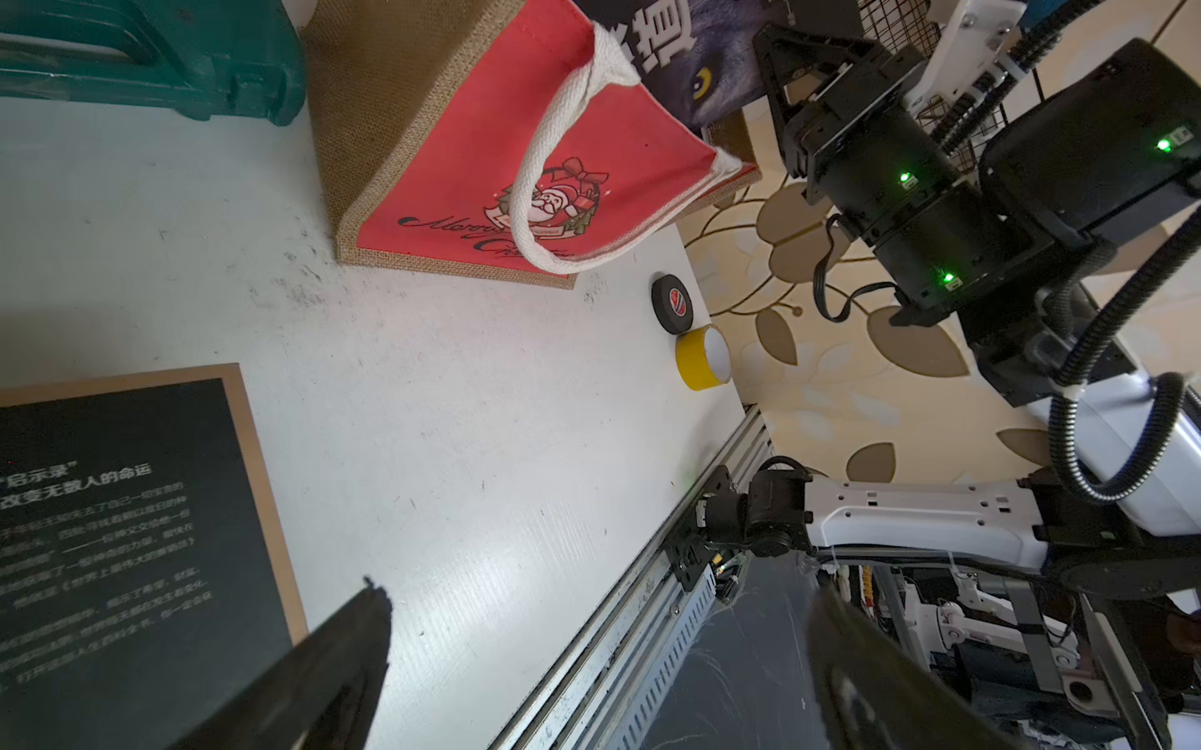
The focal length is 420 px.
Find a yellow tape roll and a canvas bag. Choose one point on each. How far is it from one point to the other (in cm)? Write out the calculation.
Yellow tape roll: pixel (702, 352), depth ≈ 61.2 cm
Canvas bag: pixel (477, 105), depth ≈ 22.3 cm
Difference across the image ≈ 24.1 cm
Depth difference = 61.2 - 22.3 = 38.9 cm
Straight-line distance = sqrt(difference across the image^2 + depth difference^2) = sqrt(24.1^2 + 38.9^2) = 45.8 cm
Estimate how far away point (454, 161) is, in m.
0.258
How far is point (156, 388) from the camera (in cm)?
16.7
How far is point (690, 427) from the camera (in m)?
0.624
